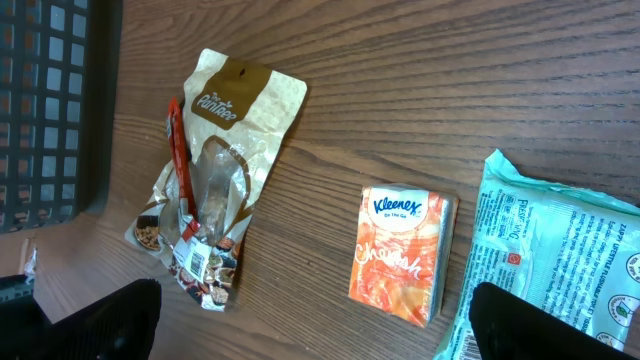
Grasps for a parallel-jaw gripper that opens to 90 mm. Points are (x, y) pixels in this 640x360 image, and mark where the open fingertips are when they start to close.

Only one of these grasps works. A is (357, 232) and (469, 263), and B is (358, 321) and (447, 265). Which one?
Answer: A

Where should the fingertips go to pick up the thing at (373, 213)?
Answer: [[357, 204], [464, 305]]

